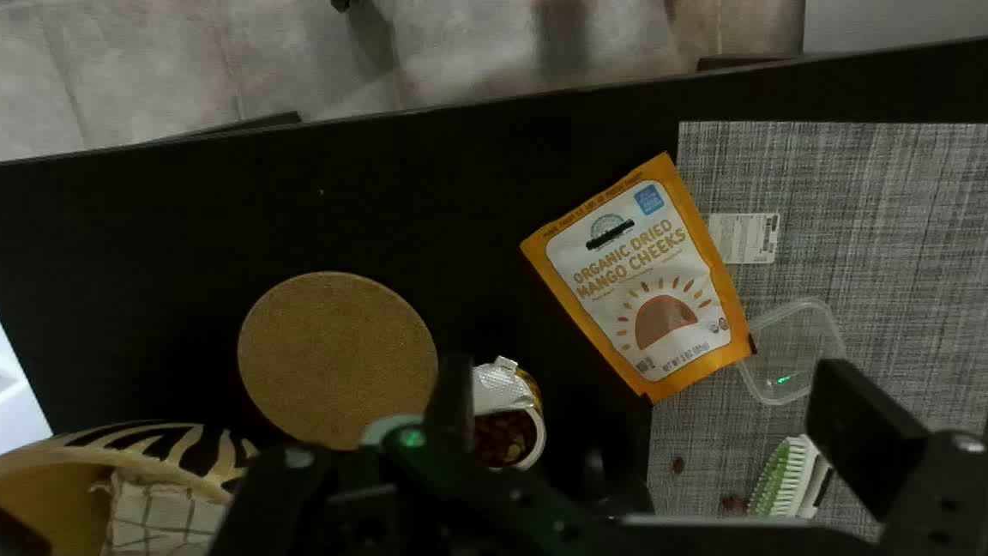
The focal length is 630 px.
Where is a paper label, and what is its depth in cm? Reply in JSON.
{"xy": [745, 239], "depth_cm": 54.7}
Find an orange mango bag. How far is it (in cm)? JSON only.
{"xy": [645, 275], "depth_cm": 53.9}
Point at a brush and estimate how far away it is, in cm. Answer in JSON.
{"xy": [792, 476], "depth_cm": 60.3}
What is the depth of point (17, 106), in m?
1.290
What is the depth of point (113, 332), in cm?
57.7
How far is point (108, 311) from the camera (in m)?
0.569
